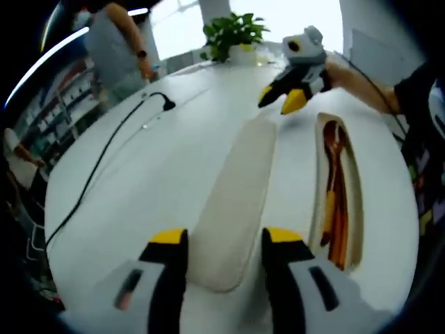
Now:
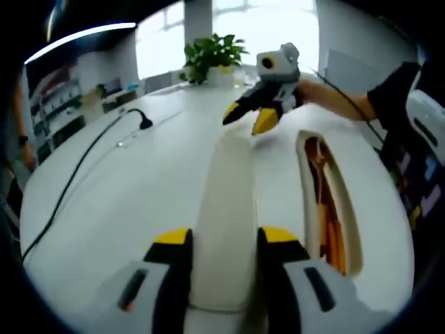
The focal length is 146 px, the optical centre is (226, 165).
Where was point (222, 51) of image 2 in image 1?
[242, 29]
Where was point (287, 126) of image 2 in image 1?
[309, 107]
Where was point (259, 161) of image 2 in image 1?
[277, 142]
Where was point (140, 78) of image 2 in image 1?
[161, 59]
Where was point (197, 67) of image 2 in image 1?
[218, 46]
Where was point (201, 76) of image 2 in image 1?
[223, 55]
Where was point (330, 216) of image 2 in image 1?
[339, 203]
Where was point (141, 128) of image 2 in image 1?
[164, 109]
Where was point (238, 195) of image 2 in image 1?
[254, 175]
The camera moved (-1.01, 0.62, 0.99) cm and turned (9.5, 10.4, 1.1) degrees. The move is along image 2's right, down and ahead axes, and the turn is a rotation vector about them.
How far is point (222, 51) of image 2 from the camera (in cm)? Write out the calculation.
Match in image 1: (242, 29)
Lens distortion: too large to triangulate
Estimated depth ≈ 66.7 cm
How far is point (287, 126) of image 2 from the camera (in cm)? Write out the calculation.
Match in image 1: (309, 107)
Lens distortion: too large to triangulate
Estimated depth ≈ 30.4 cm
